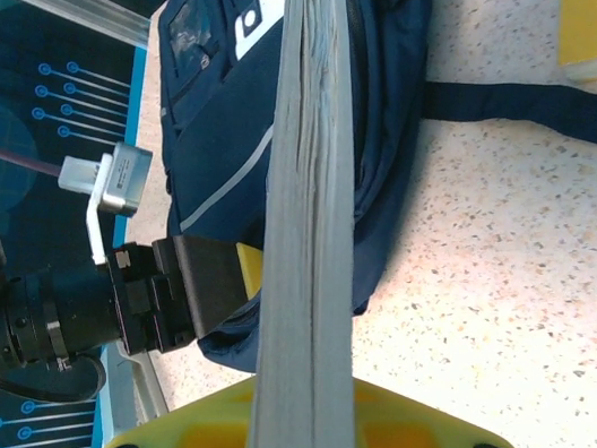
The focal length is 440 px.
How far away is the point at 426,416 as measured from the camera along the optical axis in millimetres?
70

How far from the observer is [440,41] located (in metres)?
0.300

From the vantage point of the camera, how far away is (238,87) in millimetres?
375

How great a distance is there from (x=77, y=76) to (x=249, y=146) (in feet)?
1.747

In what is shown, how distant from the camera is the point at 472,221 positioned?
0.263 metres

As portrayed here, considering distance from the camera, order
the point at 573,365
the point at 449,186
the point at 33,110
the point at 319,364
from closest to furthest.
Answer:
1. the point at 319,364
2. the point at 573,365
3. the point at 449,186
4. the point at 33,110

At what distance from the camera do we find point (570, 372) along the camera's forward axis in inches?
8.38

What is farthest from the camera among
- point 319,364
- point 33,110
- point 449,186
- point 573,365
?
point 33,110

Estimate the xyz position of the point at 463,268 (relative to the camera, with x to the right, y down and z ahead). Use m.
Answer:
(0.098, 0.027, 0.263)

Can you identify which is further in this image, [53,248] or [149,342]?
[53,248]

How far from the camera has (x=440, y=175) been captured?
0.933 ft

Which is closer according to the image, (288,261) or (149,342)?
(288,261)

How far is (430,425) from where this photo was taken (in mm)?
67

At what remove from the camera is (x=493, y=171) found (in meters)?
0.258

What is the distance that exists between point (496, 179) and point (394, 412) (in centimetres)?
21.7

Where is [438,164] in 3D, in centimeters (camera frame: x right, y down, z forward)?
(9.0, -3.8, 28.6)

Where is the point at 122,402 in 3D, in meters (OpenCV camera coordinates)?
(-0.202, 0.205, 0.501)

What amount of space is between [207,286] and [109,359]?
361 millimetres

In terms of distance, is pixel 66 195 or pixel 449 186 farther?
pixel 66 195

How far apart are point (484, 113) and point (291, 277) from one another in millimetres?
244

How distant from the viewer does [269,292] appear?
0.061 meters

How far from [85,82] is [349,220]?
2.638 ft

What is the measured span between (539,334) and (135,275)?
8.74 inches
